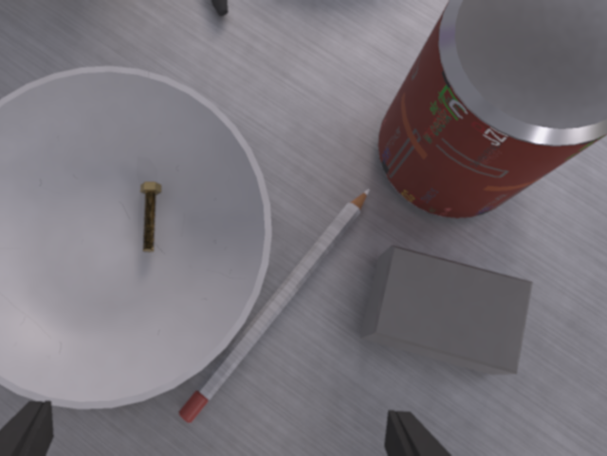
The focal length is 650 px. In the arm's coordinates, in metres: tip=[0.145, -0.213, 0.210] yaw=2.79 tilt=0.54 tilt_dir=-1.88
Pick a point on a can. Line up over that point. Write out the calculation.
Can: at (498, 102)
Spot straight below the gripper: (229, 396)
Gap right in the picture: about 0.090 m
Gap up in the picture: about 0.101 m
Picture right, in the arm's axes = (cos(yaw), sin(yaw)) = (cos(2.79), sin(2.79)) = (-0.939, 0.344)
Picture up, in the arm's axes = (-sin(yaw), cos(yaw)) = (-0.344, -0.939)
Move = gap right * picture right + gap up * picture up = 0.090 * (-0.939, 0.344) + 0.101 * (-0.344, -0.939) = (-0.119, -0.064) m
Target = tip + move = (0.145, -0.213) + (-0.119, -0.064) = (0.026, -0.277) m
Distance to move = sqrt((-0.119)^2 + (-0.064)^2) = 0.135 m
Already lined up (within 0.02 m)? 0.135 >= 0.02, so no
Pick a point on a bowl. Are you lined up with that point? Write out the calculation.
Bowl: at (76, 234)
Spot straight below the gripper: (229, 396)
Gap right in the picture: about -0.078 m
Gap up in the picture: about 0.076 m
Picture right, in the arm's axes = (cos(yaw), sin(yaw)) = (cos(2.79), sin(2.79)) = (-0.939, 0.344)
Picture up, in the arm's axes = (-sin(yaw), cos(yaw)) = (-0.344, -0.939)
Move = gap right * picture right + gap up * picture up = -0.078 * (-0.939, 0.344) + 0.076 * (-0.344, -0.939) = (0.047, -0.098) m
Target = tip + move = (0.145, -0.213) + (0.047, -0.098) = (0.192, -0.311) m
Distance to move = sqrt(0.047^2 + (-0.098)^2) = 0.109 m
Lined up (within 0.02 m)? 0.109 >= 0.02, so no
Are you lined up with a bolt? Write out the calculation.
Bolt: at (150, 213)
Spot straight below the gripper: (229, 396)
Gap right in the picture: about -0.040 m
Gap up in the picture: about 0.085 m
Picture right, in the arm's axes = (cos(yaw), sin(yaw)) = (cos(2.79), sin(2.79)) = (-0.939, 0.344)
Picture up, in the arm's axes = (-sin(yaw), cos(yaw)) = (-0.344, -0.939)
Move = gap right * picture right + gap up * picture up = -0.040 * (-0.939, 0.344) + 0.085 * (-0.344, -0.939) = (0.008, -0.094) m
Target = tip + move = (0.145, -0.213) + (0.008, -0.094) = (0.153, -0.307) m
Distance to move = sqrt(0.008^2 + (-0.094)^2) = 0.094 m
Lined up (within 0.02 m)? 0.094 >= 0.02, so no
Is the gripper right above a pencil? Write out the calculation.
Pencil: at (271, 310)
Spot straight below the gripper: (229, 396)
Gap right in the picture: about 0.019 m
Gap up in the picture: about 0.040 m
Picture right, in the arm's axes = (cos(yaw), sin(yaw)) = (cos(2.79), sin(2.79)) = (-0.939, 0.344)
Picture up, in the arm's axes = (-sin(yaw), cos(yaw)) = (-0.344, -0.939)
Move = gap right * picture right + gap up * picture up = 0.019 * (-0.939, 0.344) + 0.040 * (-0.344, -0.939) = (-0.032, -0.031) m
Target = tip + move = (0.145, -0.213) + (-0.032, -0.031) = (0.113, -0.244) m
Distance to move = sqrt((-0.032)^2 + (-0.031)^2) = 0.045 m
Lined up (within 0.02 m)? 0.045 >= 0.02, so no
